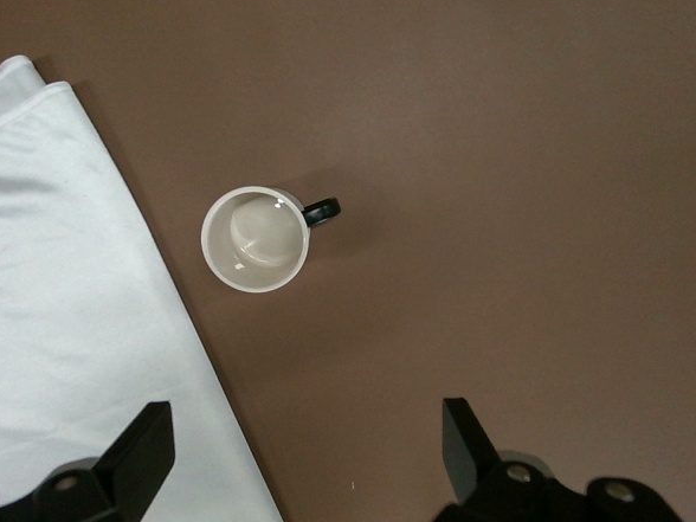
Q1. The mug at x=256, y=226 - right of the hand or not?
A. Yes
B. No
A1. B

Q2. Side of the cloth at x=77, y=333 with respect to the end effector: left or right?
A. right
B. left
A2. B

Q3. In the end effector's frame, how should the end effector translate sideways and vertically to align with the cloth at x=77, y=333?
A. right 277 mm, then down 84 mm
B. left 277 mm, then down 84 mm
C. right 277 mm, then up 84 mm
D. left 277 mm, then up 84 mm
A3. B

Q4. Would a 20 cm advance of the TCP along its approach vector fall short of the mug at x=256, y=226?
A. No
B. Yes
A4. B

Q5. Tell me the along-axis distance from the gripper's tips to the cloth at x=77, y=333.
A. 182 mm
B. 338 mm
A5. B

